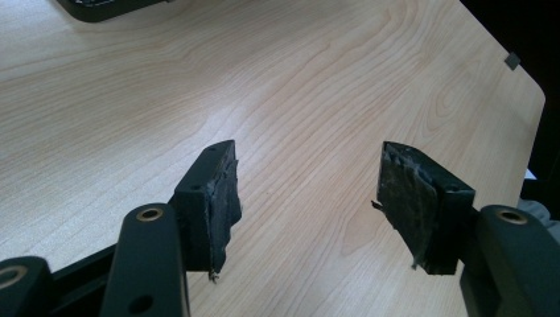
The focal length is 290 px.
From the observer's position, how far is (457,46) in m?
0.39

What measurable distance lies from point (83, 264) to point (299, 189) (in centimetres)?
15.0

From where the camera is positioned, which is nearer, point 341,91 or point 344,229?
point 344,229

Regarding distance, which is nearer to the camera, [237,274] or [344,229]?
[237,274]

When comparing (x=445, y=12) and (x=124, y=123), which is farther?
(x=445, y=12)

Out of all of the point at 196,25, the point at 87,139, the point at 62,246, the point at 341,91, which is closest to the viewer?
the point at 62,246

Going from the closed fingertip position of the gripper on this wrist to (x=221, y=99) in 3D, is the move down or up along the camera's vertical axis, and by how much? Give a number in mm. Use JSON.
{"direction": "up", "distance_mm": 49}

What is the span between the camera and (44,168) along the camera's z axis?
145 millimetres

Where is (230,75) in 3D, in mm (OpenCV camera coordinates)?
(-37, -62, 216)

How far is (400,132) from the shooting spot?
0.27 m

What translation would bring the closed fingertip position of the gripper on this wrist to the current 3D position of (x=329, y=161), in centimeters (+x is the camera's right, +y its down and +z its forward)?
(2.9, -0.5, 10.8)

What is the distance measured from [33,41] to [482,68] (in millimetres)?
491

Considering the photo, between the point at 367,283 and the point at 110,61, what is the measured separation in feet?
0.73

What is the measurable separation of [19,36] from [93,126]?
0.07m

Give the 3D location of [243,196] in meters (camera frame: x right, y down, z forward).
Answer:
(-0.023, 0.024, 0.183)

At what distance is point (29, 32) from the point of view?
16.8 centimetres

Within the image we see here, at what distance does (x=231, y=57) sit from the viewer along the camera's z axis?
0.22 metres

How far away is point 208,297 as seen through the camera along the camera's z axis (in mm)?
152

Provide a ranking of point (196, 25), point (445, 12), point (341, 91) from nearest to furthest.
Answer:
point (196, 25)
point (341, 91)
point (445, 12)

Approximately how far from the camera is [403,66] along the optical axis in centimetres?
31.7

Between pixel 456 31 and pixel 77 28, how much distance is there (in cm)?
46.0

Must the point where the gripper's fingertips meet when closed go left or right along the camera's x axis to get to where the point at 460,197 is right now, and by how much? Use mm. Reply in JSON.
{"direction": "right", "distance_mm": 34}

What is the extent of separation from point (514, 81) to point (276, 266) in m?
0.47

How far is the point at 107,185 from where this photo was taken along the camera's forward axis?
0.504 feet

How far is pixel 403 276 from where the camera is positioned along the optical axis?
0.686 ft

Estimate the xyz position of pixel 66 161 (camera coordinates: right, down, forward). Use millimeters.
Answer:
(-113, 2, 150)

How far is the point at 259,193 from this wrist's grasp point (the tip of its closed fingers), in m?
0.08
